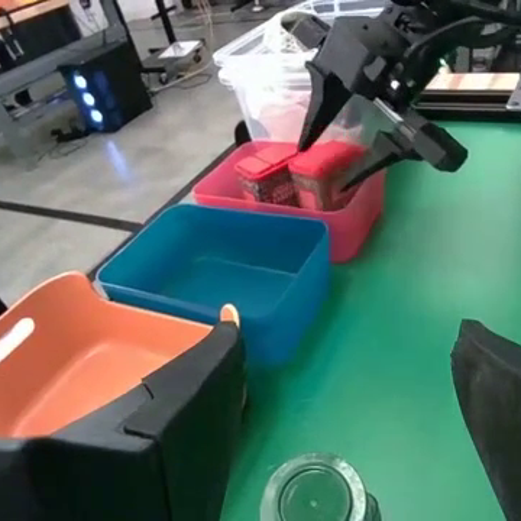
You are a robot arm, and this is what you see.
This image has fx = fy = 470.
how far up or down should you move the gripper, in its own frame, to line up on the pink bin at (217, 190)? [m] down 0.047m
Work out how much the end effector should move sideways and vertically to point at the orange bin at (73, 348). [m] left 0.221m and down 0.160m
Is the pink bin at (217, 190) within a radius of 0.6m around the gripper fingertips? yes
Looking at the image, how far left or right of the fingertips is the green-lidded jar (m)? left 0.006m
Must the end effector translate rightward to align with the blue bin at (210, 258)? no
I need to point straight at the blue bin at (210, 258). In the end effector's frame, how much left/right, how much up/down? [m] left 0.117m and down 0.118m
